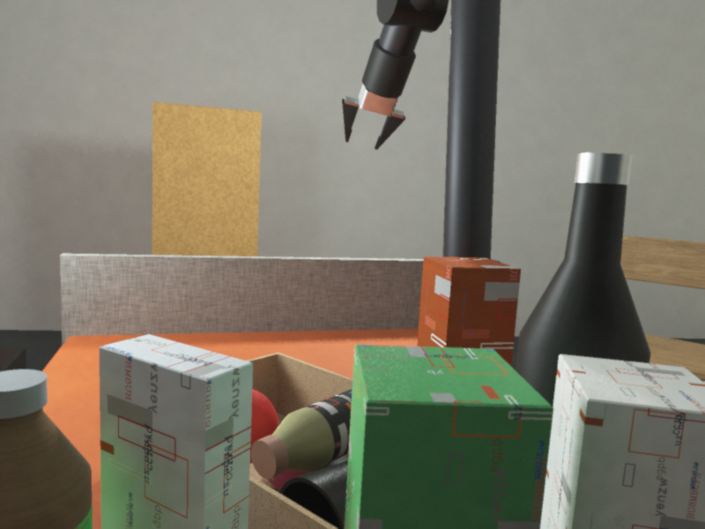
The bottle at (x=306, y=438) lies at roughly 43.5 centimetres from the camera.
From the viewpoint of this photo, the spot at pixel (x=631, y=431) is 23.7 centimetres away.
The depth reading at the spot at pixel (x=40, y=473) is 25.5 centimetres.
